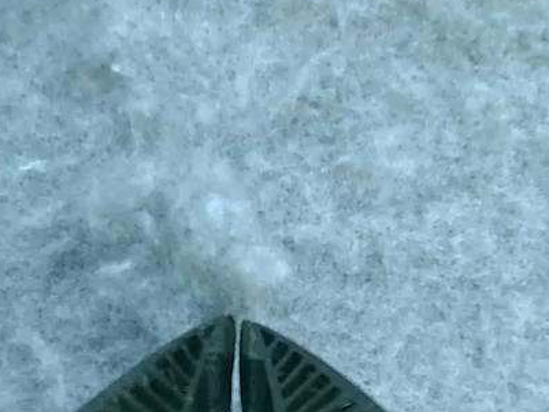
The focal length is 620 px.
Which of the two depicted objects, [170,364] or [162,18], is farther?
[162,18]

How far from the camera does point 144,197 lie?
137 millimetres

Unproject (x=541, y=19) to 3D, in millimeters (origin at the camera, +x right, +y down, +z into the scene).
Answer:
(63, -44, 146)

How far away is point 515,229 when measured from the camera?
0.138 meters

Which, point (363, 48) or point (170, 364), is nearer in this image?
point (170, 364)

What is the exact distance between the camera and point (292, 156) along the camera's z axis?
14.0cm

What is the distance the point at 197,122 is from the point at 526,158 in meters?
0.075

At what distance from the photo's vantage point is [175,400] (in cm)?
10.0

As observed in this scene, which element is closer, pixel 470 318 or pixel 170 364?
pixel 170 364

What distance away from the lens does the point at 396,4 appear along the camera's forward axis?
14.6 centimetres

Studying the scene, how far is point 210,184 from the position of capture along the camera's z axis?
0.138 m

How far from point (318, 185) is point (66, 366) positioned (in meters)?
0.067

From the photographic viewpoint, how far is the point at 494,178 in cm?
14.0

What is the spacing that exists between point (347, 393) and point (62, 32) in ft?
0.336

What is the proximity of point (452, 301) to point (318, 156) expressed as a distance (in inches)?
1.73

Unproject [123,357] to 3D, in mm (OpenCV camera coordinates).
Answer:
(-32, 32, 131)

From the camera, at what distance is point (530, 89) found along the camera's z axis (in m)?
0.144

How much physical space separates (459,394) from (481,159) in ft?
0.173

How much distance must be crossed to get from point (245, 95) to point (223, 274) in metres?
0.041

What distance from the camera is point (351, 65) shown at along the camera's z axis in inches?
5.65

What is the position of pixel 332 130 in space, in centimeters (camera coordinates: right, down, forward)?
(1.3, -1.7, 14.1)
